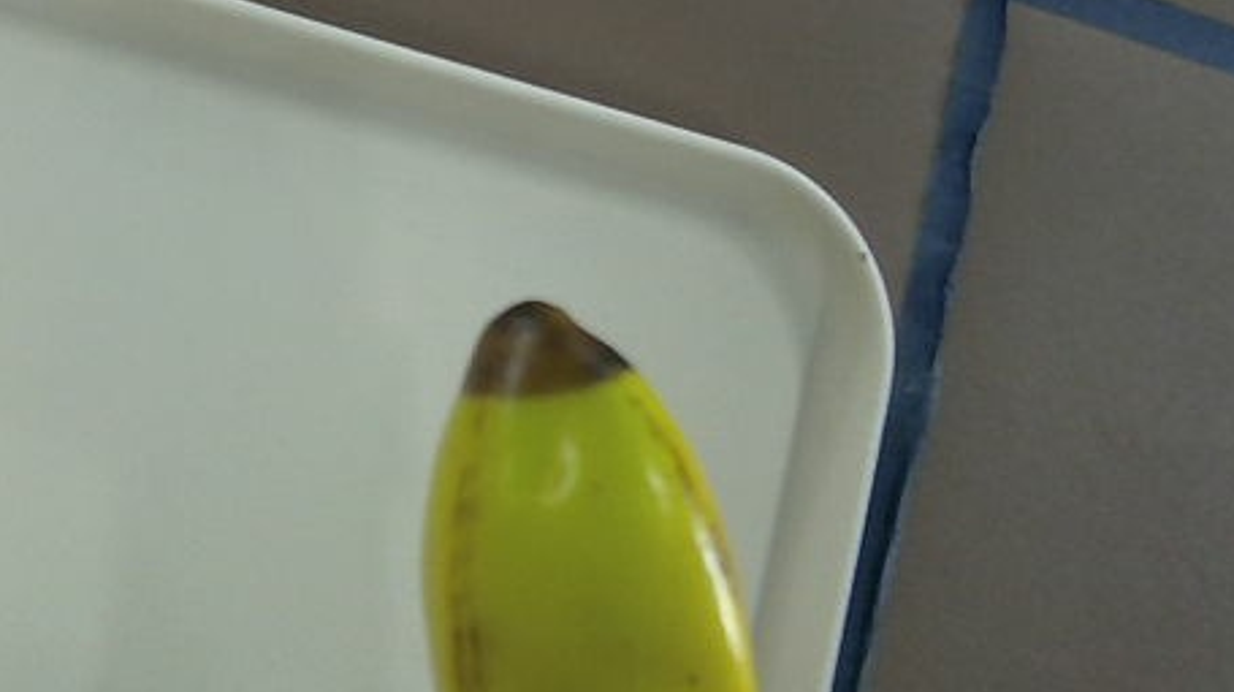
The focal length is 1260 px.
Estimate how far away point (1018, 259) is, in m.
0.245
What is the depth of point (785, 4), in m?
0.241
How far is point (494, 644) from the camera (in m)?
0.137
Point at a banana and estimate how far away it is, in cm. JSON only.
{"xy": [584, 606], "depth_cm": 13.5}
